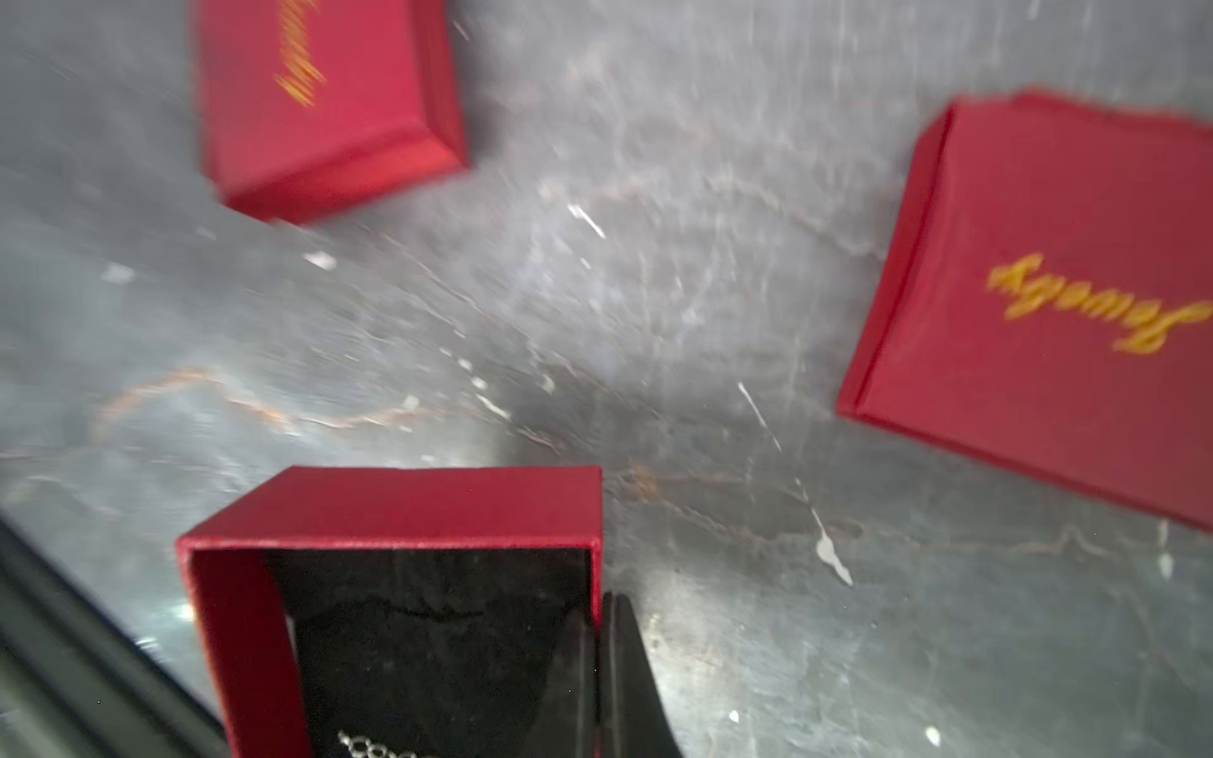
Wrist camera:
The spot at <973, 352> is 1.9 centimeters above the work surface.
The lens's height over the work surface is 15.0 centimeters.
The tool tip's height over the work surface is 5.6 centimeters.
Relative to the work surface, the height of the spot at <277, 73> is 3.6 centimeters.
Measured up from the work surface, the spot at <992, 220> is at 2.1 centimeters.
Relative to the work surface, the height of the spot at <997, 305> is 2.0 centimeters.
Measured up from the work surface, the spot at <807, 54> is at 0.0 centimeters.
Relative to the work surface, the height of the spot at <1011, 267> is 2.0 centimeters.
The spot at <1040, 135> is 2.1 centimeters above the work surface.
